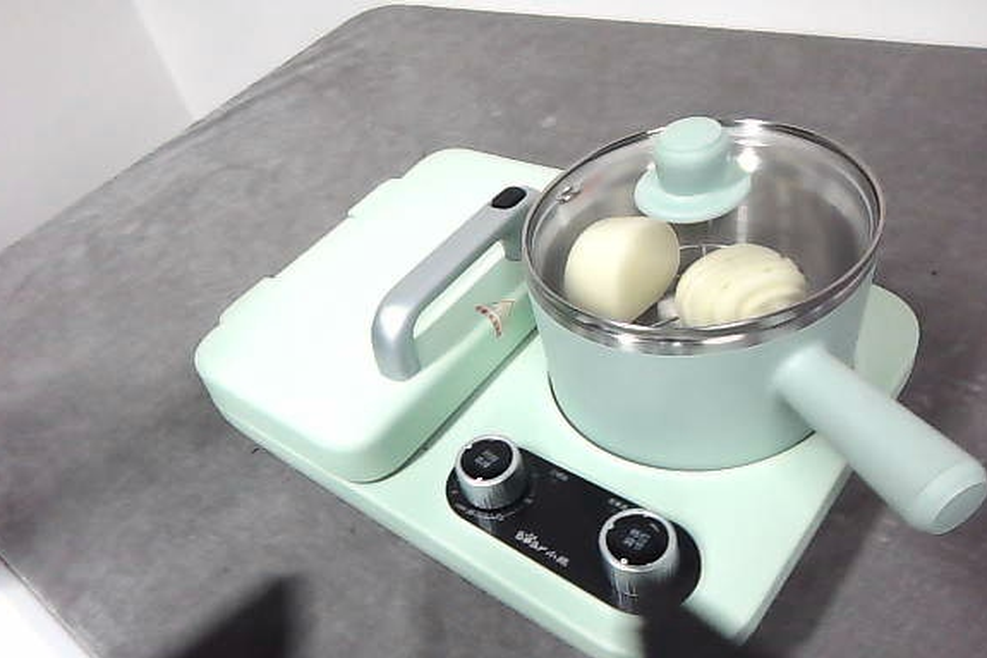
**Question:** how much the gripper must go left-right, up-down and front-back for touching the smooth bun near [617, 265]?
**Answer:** 7.7 centimetres right, 0.0 centimetres up and 27.8 centimetres forward.

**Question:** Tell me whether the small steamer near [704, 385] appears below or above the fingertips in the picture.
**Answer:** Above.

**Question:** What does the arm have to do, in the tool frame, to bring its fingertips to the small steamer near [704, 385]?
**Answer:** 10.3 centimetres right, 3.7 centimetres down and 20.4 centimetres forward.

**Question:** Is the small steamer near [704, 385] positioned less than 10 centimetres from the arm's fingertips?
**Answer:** No.

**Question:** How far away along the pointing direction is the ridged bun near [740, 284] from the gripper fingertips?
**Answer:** Approximately 24.7 centimetres.

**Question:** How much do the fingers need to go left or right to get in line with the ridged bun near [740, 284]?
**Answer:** 12.8 centimetres right.

